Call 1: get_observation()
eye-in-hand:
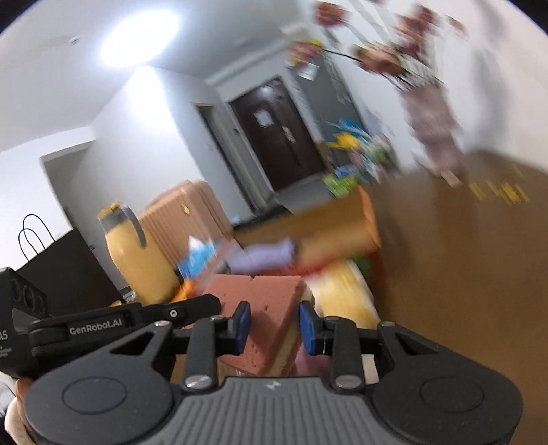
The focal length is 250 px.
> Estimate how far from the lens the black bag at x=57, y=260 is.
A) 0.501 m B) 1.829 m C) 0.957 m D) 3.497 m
A
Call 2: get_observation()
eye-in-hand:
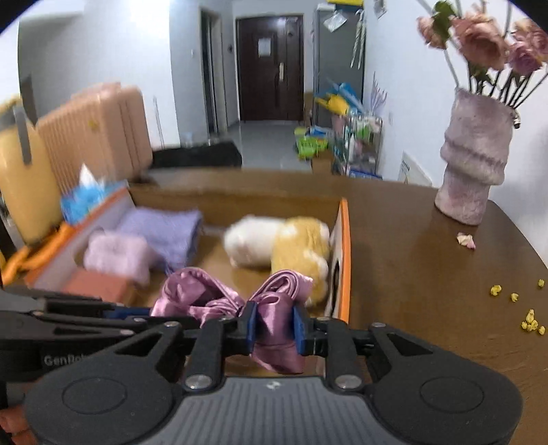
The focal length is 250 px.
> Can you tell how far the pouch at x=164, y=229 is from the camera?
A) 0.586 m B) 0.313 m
B
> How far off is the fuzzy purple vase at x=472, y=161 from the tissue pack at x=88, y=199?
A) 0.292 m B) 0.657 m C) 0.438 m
B
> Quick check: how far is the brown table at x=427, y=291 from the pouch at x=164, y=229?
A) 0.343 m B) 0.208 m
A
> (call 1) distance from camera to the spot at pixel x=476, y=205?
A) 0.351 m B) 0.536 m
A
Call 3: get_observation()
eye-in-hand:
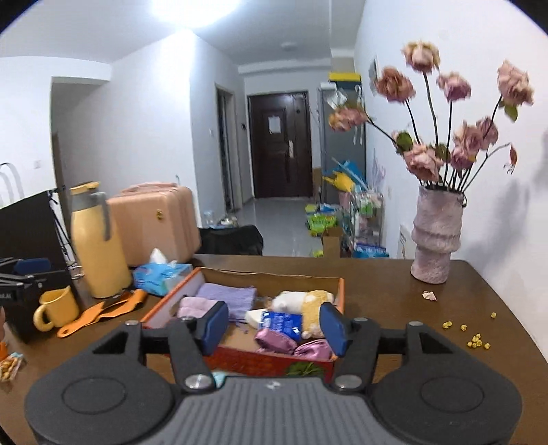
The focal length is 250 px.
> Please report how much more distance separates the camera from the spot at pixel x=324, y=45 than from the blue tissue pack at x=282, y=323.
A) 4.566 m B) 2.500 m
B
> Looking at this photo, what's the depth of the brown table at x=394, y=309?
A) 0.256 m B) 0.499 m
B
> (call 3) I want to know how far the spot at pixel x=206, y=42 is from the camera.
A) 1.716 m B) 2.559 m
B
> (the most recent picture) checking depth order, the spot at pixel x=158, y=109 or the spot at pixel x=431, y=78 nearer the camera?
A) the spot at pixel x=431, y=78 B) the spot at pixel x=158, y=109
A
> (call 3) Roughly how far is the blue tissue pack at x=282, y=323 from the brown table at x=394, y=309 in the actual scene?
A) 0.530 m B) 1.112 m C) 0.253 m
C
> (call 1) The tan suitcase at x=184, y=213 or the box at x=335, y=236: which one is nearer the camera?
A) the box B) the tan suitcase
A
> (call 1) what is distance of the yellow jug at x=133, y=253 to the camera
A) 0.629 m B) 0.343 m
A
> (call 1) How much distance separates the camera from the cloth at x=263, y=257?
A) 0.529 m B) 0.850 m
A
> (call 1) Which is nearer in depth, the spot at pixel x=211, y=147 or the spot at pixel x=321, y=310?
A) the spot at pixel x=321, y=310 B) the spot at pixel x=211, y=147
A
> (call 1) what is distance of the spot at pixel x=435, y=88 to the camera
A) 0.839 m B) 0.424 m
B
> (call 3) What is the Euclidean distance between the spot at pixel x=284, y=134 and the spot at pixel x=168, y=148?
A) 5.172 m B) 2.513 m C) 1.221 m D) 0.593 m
B
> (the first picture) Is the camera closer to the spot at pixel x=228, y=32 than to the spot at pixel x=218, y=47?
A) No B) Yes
B
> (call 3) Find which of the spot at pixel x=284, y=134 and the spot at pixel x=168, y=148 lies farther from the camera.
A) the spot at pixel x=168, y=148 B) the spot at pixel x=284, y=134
B
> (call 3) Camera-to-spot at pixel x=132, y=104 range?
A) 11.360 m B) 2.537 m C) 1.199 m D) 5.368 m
B
